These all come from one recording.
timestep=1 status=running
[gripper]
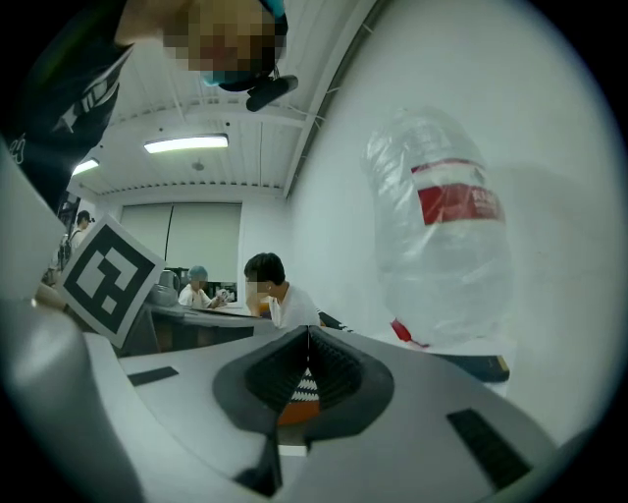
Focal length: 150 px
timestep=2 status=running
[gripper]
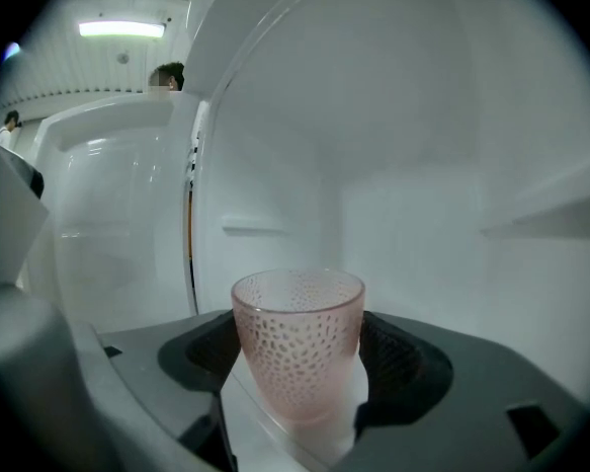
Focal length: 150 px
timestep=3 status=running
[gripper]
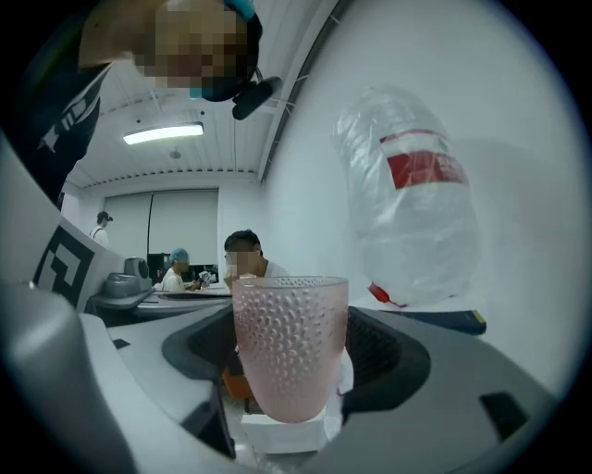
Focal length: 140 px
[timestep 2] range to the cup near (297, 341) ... 0.06 m
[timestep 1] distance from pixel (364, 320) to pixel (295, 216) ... 2.12 m
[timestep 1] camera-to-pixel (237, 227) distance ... 2.97 m
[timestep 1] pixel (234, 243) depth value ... 2.90 m
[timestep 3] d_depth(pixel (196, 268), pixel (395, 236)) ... 2.38 m
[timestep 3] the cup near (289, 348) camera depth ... 0.05 m
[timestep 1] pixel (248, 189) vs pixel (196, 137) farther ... pixel (248, 189)
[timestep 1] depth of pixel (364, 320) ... 0.73 m
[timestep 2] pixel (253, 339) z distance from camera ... 0.06 m
